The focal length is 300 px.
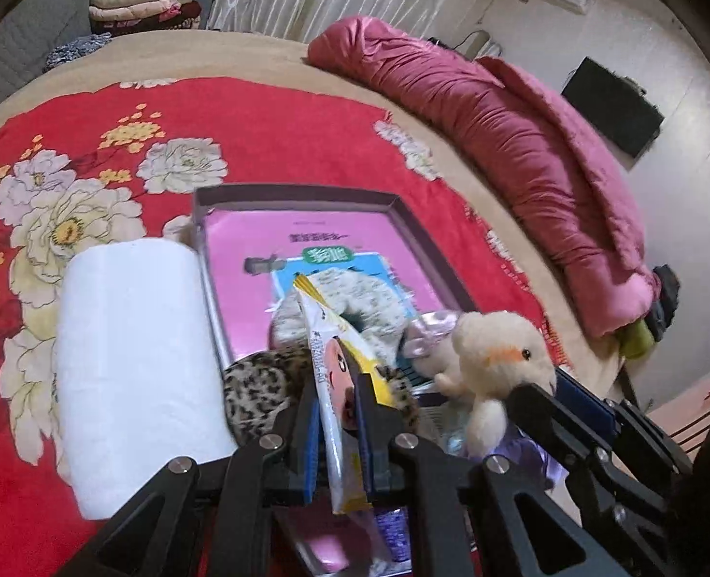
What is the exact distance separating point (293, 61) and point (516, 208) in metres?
0.846

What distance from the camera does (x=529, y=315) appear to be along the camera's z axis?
1.200ft

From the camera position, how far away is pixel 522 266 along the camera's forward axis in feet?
1.487

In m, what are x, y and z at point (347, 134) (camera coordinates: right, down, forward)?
(-0.009, -0.268, 0.467)

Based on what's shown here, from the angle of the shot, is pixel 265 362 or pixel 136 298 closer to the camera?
pixel 136 298

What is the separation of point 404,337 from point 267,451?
161mm

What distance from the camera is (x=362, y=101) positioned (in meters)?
0.684

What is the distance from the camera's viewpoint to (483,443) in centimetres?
9.7

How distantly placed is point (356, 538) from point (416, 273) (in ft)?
0.816

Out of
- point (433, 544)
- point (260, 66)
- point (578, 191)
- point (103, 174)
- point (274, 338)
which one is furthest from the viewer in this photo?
point (260, 66)

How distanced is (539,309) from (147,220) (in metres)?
0.507

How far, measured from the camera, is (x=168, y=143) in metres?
0.286

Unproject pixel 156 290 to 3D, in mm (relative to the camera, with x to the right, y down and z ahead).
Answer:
(-87, -1, 110)

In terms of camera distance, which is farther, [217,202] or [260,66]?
[260,66]

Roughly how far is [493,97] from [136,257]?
84.4 centimetres

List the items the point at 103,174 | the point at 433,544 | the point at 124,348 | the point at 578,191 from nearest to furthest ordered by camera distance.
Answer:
1. the point at 433,544
2. the point at 124,348
3. the point at 103,174
4. the point at 578,191

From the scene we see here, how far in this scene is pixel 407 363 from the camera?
211 millimetres

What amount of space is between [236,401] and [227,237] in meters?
0.158

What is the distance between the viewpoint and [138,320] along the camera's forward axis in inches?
3.87

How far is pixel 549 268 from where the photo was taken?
52.1 centimetres

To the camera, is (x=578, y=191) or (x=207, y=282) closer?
(x=207, y=282)

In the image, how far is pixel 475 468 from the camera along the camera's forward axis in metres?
0.065

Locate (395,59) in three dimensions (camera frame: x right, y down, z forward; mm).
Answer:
(141, -740, 740)
